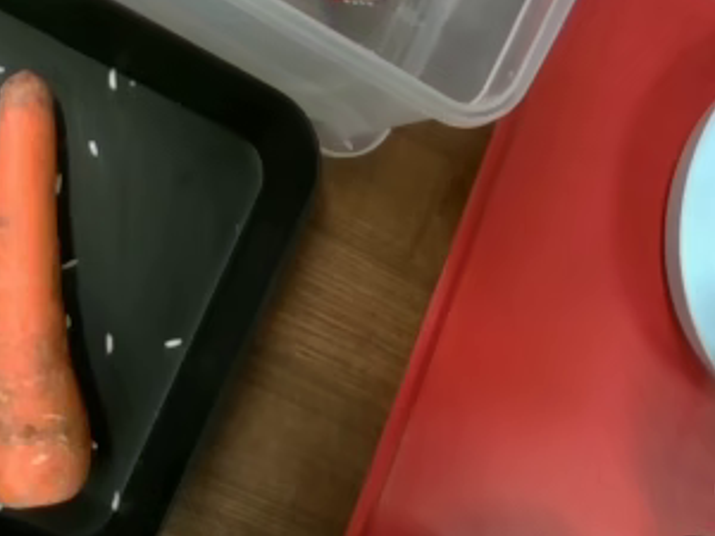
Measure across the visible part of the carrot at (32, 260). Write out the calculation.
Actual size ≈ 14.5 cm
Edges: (32, 75), (32, 506)
Size in the image = 506 − 75 = 431 px
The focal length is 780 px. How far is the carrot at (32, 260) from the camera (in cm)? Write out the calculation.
Depth = focal length × actual size / size in the image = 780 × 14.5 / 431 = 26.2 cm
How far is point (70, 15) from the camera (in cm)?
26.2
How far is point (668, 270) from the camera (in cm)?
35.2
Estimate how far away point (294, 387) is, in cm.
31.1
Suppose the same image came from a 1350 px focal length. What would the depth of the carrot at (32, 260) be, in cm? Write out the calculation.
Depth = focal length × actual size / size in the image = 1350 × 14.5 / 431 = 45.4 cm
